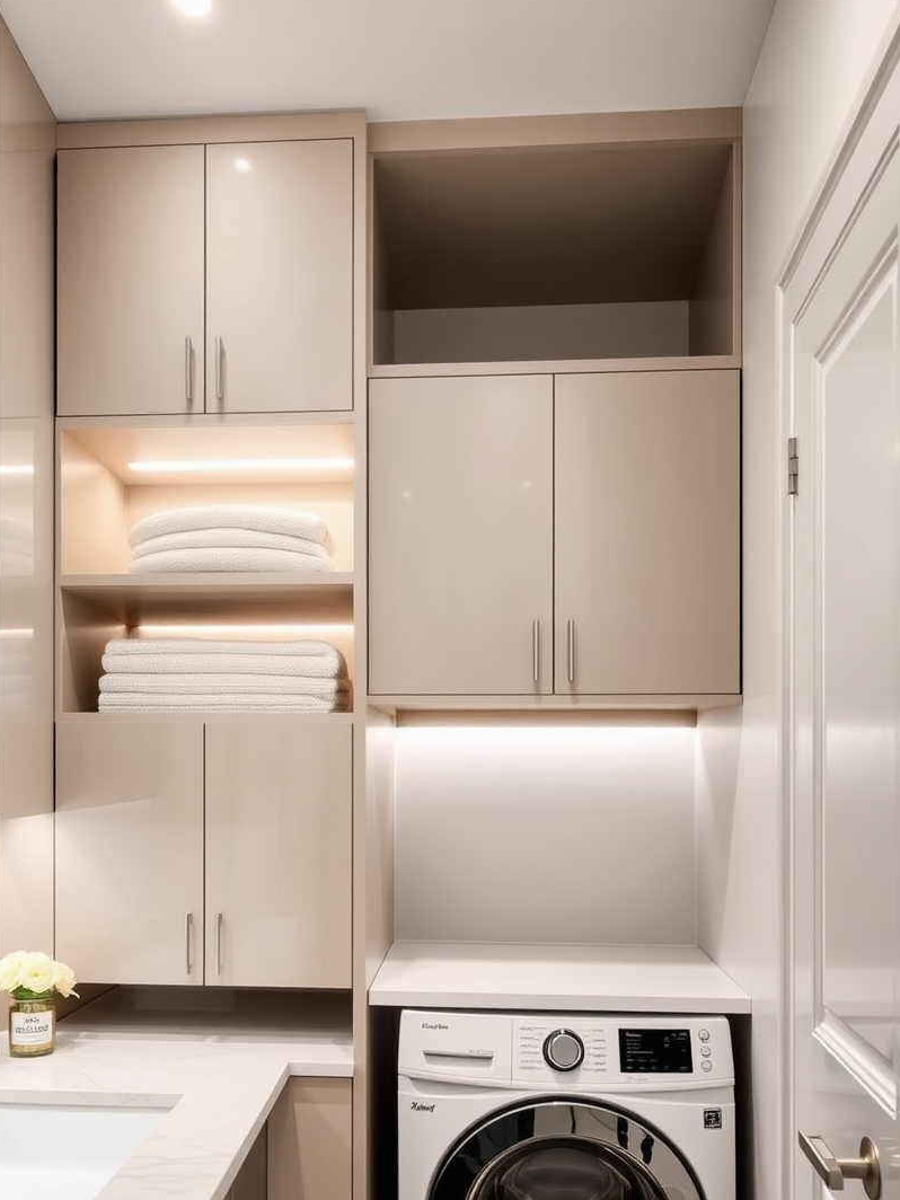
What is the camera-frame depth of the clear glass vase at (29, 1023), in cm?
219.3
